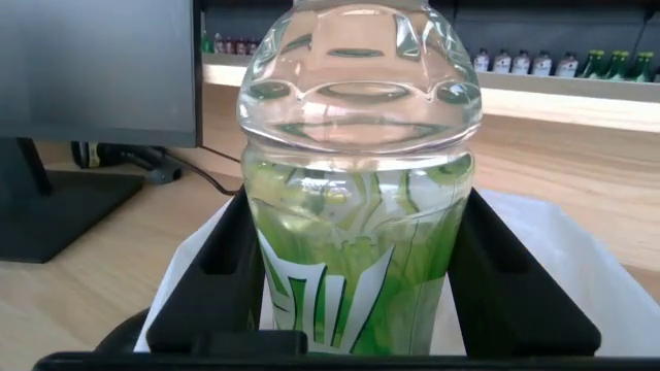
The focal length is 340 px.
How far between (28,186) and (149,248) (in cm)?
20.0

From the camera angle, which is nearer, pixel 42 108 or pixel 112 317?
pixel 112 317

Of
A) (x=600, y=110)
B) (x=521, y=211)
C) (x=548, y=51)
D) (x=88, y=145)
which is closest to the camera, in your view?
(x=521, y=211)

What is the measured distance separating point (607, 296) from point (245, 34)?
188.5 centimetres

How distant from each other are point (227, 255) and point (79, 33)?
369 millimetres

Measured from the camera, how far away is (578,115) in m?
0.251

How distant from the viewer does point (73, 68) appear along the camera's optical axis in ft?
1.118

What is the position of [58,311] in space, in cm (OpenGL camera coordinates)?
(-23.2, -10.9, -28.7)

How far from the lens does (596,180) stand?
1.137 ft

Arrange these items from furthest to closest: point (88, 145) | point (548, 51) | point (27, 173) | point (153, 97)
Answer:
point (548, 51), point (88, 145), point (27, 173), point (153, 97)

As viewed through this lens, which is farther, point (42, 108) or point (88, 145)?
point (88, 145)

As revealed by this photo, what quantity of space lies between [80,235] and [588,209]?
0.556 metres

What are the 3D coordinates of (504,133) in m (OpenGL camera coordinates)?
(0.186, 0.054, -0.359)

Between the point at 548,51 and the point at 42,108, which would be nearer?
the point at 42,108

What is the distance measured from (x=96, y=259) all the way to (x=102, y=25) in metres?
0.235

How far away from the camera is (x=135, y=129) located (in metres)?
0.347

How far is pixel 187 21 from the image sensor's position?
12.64 inches

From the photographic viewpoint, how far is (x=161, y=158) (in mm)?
523

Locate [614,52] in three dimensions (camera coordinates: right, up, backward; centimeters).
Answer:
(115.7, 53.8, -137.5)

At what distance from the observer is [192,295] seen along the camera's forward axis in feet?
0.246

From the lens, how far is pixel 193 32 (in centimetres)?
32.4

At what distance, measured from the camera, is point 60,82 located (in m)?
0.345

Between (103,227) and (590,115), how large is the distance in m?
0.493
